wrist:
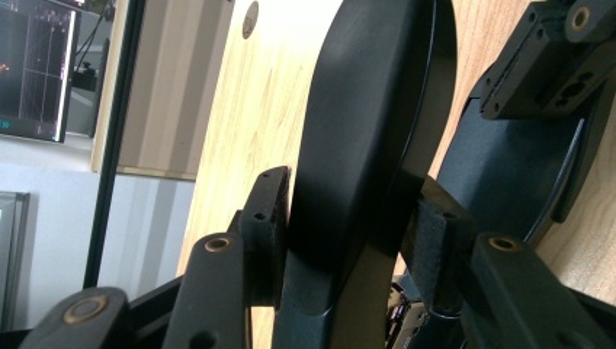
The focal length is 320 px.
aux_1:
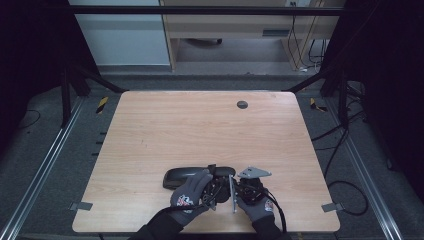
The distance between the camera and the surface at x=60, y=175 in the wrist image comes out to 117.7 cm.
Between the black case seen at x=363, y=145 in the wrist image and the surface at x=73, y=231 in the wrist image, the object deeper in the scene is the surface at x=73, y=231 in the wrist image.
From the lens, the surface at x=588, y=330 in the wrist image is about 4.6 cm away.
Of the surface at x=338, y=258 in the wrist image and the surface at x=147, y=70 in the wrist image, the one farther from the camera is the surface at x=147, y=70 in the wrist image.
